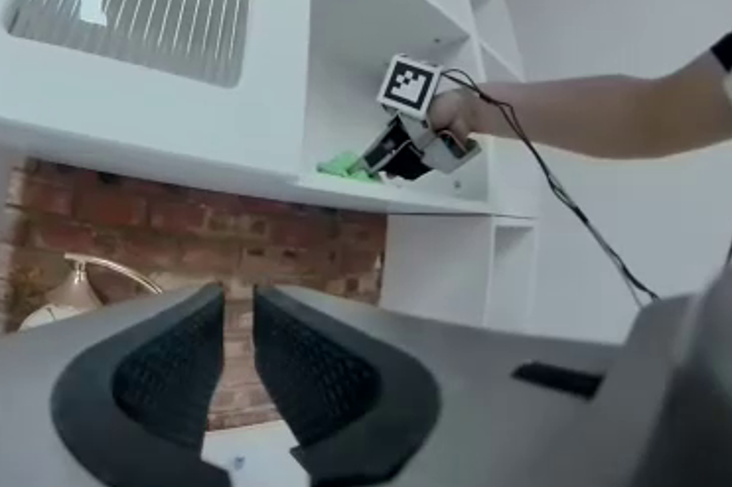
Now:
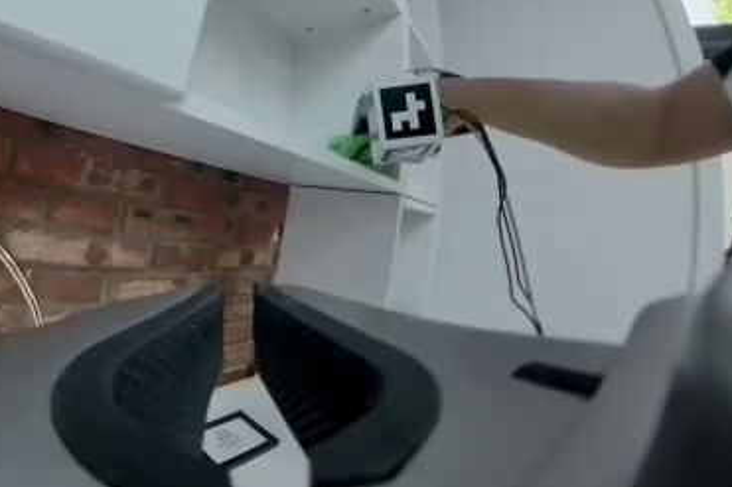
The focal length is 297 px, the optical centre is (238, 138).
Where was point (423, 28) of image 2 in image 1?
[495, 42]
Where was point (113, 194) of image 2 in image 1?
[230, 237]
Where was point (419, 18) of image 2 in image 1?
[489, 32]
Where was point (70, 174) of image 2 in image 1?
[193, 223]
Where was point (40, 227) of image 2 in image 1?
[172, 270]
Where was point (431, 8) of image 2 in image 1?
[501, 14]
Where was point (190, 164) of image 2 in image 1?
[293, 205]
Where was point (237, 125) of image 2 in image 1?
[338, 185]
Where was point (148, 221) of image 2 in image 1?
[261, 258]
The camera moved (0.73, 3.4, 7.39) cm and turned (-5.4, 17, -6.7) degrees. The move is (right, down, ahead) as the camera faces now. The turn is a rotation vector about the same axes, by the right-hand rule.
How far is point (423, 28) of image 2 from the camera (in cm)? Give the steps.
Match in image 1: (495, 42)
Lens distortion: too large to triangulate
Depth ≈ 73.5 cm
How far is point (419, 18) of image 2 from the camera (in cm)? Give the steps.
Match in image 1: (489, 32)
Lens distortion: too large to triangulate
Depth ≈ 74.8 cm
